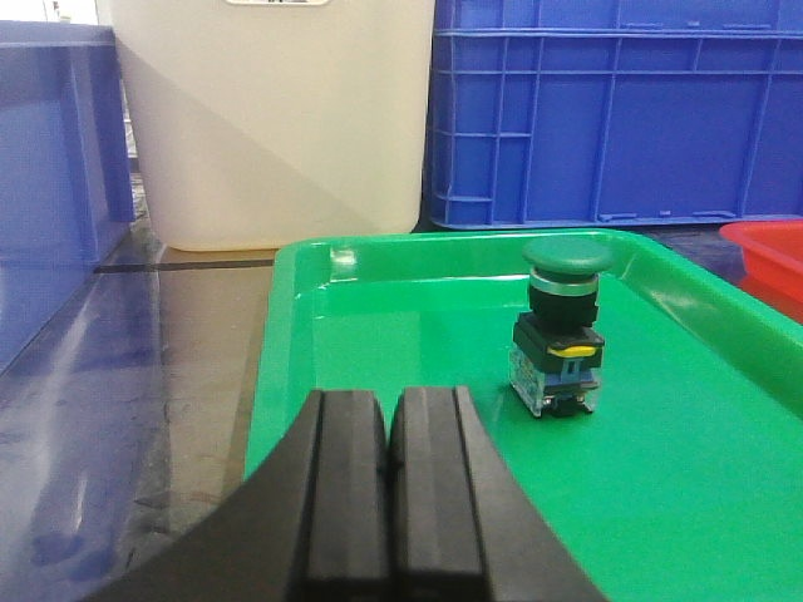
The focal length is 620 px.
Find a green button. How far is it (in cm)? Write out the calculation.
Pixel: (570, 257)
Edge pixels: (527, 259), (613, 255)
Size in pixels = sqrt((613 - 527)^2 + (259 - 255)^2) = 86 px
Actual size: about 3.5 cm
Distance from the camera = focal length * actual size / size in pixels = 620 * 3.5 / 86 = 25.2 cm
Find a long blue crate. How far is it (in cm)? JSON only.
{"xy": [65, 182], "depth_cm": 39.1}
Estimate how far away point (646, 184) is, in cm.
54.4
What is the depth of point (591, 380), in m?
0.27
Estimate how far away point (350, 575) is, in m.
0.07
